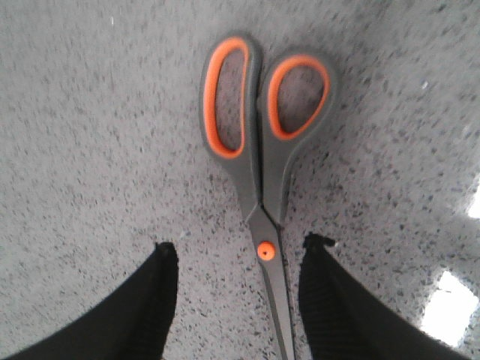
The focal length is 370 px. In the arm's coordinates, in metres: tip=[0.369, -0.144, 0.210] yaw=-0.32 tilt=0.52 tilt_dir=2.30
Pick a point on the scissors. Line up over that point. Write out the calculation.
Scissors: pixel (259, 165)
Where the gripper would land: (309, 213)
Gap right in the picture ≈ -0.028 m
Gap up in the picture ≈ 0.024 m
Picture right, in the arm's axes = (cos(yaw), sin(yaw)) = (cos(-0.32), sin(-0.32)) = (0.949, -0.315)
Picture up, in the arm's axes = (-sin(yaw), cos(yaw)) = (0.315, 0.949)
Move = gap right × picture right + gap up × picture up = -0.028 × (0.949, -0.315) + 0.024 × (0.315, 0.949) = (-0.019, 0.032) m
Goal = tip + move = (0.369, -0.144) + (-0.019, 0.032) = (0.350, -0.112) m
Length of the move = √((-0.019)² + 0.032²) = 0.037 m
Lined up before moving (within 0.02 m)? 0.037 ≥ 0.02, so no
